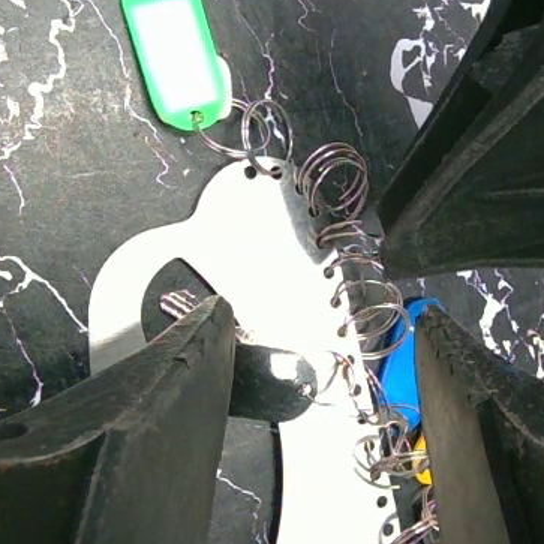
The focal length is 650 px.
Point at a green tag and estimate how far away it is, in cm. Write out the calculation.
Pixel: (173, 44)
Endpoints: (136, 57), (210, 35)
Apparent size = √((210 − 136)² + (57 − 35)²) = 77 px
True size ≈ 2.2 cm
Depth = focal length × true size ÷ apparent size = 650 × 2.2 ÷ 77 = 18.6 cm
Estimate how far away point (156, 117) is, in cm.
18.7
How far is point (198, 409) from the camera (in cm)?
11.0
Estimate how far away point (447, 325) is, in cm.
12.4
